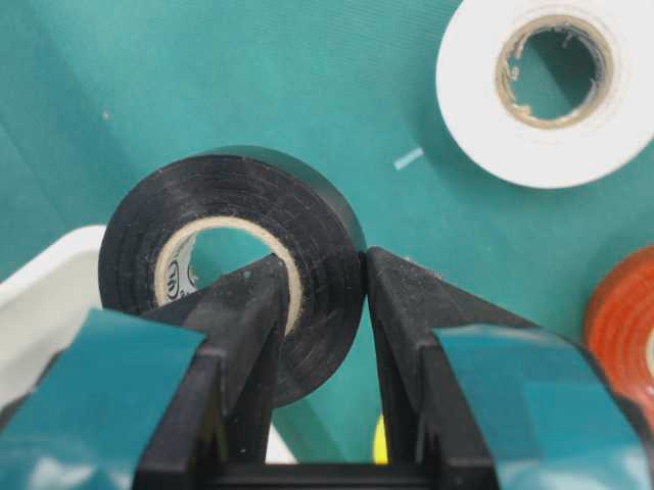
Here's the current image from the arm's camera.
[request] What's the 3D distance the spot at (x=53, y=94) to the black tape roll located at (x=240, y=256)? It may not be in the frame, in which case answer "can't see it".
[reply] roughly 11 cm
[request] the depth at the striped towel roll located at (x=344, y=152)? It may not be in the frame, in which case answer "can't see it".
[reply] can't see it
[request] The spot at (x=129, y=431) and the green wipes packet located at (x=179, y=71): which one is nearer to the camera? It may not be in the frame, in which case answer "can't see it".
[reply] can't see it
